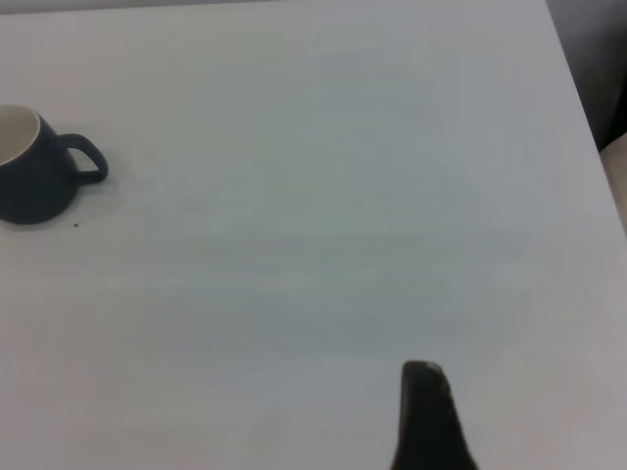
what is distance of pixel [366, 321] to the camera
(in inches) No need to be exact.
20 in

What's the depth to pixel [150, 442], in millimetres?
463 mm

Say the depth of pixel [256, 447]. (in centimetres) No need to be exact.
46 cm

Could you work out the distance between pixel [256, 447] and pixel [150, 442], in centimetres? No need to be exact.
8 cm

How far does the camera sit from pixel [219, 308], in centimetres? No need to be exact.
52 cm

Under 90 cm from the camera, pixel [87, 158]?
Yes

